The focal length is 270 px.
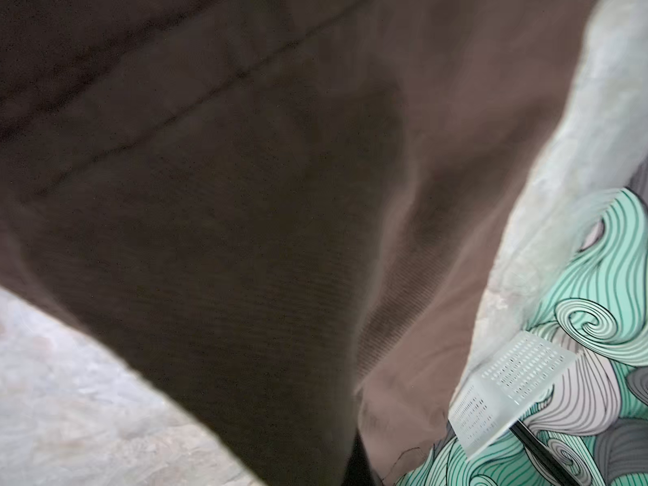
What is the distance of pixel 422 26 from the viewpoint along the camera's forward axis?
0.082 meters

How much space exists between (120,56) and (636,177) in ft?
2.045

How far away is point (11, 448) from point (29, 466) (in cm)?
1.5

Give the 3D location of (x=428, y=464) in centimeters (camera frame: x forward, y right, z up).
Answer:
(83.0, 32.7, -64.6)

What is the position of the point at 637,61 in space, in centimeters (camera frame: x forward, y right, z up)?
(19.7, 22.5, 12.1)

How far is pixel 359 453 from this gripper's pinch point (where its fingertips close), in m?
0.029

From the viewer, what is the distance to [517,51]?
0.106m

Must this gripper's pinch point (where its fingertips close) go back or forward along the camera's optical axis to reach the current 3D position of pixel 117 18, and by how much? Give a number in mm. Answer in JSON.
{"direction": "back", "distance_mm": 39}

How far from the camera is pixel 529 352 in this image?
602 millimetres

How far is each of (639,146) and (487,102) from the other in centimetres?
38.0

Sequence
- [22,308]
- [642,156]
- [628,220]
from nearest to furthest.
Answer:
[22,308] → [642,156] → [628,220]

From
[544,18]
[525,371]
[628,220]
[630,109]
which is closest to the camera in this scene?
[544,18]

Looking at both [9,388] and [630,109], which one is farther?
[630,109]

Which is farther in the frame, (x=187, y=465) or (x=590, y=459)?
(x=590, y=459)

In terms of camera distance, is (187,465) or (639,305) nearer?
(187,465)

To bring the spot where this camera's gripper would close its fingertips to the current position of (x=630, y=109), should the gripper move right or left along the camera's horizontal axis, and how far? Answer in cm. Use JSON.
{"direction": "right", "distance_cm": 27.0}

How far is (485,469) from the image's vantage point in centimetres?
80.1

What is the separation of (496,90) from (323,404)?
0.417 feet

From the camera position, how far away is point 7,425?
0.091 m

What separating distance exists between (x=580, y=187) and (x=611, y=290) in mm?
360

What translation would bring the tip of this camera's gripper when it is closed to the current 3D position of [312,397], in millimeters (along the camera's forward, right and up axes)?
(-18, -3, 13)

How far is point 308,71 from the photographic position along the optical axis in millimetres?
73

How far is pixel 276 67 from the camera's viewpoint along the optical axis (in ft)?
0.226

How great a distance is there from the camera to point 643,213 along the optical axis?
0.420 m

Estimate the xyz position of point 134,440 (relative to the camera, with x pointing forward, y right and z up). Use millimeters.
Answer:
(128, -91, -88)

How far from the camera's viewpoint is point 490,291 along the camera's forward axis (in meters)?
0.325

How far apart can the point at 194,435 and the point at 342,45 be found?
0.188m
